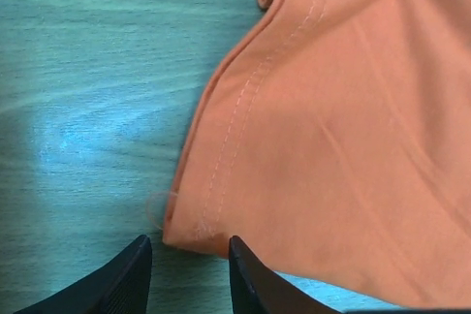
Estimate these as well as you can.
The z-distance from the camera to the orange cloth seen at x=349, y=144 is 15.9 cm.
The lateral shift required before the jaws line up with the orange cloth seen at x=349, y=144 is 6.8 cm right.
